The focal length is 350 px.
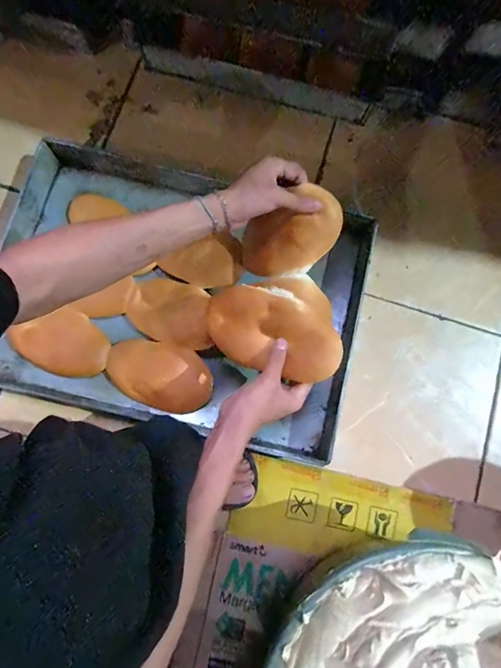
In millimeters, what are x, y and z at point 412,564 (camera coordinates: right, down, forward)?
(179, 255, 390)

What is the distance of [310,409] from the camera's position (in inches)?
23.29

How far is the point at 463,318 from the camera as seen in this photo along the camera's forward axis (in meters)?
0.635

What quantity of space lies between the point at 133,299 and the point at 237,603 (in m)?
0.509

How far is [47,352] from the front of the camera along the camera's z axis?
594mm

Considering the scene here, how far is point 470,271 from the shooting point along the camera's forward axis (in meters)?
0.651

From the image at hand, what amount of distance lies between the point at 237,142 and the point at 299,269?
1.200ft

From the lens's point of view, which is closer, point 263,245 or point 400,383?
point 263,245

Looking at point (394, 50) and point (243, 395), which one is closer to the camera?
point (243, 395)

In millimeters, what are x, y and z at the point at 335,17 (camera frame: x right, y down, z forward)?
(133, -498, 552)

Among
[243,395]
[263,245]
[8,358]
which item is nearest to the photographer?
[243,395]

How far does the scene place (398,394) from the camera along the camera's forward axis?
0.622 m

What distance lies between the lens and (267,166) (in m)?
0.440

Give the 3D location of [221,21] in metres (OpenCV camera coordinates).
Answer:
(-0.046, -0.498, 0.560)

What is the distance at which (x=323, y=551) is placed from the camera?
55.9 cm

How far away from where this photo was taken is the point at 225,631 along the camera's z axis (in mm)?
532

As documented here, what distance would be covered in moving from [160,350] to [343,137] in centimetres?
52.7

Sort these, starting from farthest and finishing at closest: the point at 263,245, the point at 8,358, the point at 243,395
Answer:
1. the point at 8,358
2. the point at 263,245
3. the point at 243,395

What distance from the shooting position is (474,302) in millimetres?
643

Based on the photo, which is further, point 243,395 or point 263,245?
point 263,245

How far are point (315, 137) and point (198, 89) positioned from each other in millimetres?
233

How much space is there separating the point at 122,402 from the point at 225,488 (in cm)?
27.1

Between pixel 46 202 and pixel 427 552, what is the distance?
0.784 meters
